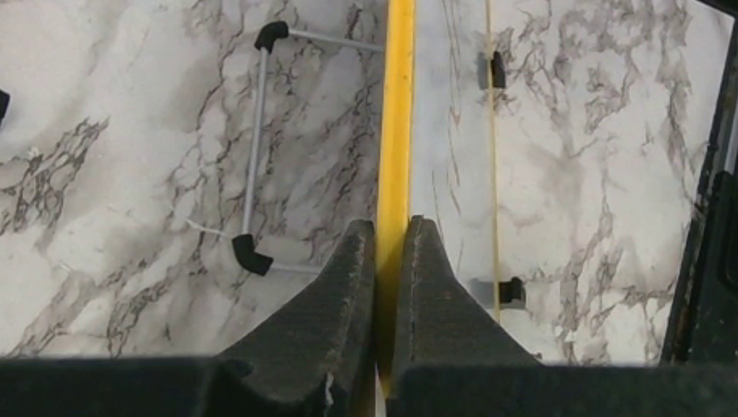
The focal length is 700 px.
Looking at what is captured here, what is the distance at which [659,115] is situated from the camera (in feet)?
1.873

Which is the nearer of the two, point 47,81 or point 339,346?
point 339,346

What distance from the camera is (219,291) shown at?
0.369m

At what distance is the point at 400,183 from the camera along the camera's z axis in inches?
5.70

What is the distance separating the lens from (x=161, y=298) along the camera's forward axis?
1.168 ft

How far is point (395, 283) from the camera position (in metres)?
0.105

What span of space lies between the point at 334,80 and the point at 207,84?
0.080m

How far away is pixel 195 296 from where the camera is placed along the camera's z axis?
0.363m

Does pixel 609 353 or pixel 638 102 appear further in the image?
pixel 638 102

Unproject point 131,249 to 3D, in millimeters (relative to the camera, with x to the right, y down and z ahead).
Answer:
(-115, 19, 357)

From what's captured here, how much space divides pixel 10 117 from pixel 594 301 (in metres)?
0.367

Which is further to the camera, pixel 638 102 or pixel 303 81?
pixel 638 102

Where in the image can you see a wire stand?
[256, 141]

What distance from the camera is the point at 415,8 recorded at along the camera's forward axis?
0.536 feet

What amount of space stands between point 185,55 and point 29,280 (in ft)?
0.479

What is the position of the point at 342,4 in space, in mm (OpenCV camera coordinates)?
(-18, -138, 465)

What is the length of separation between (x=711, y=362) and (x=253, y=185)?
346mm

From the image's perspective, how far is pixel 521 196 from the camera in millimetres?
476
